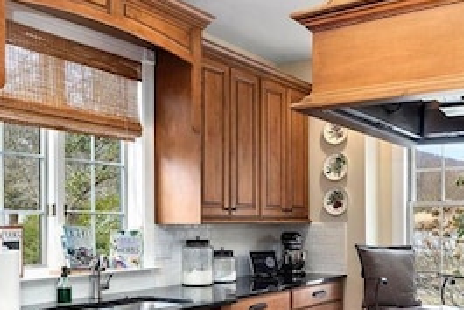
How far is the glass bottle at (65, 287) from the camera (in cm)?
312.1
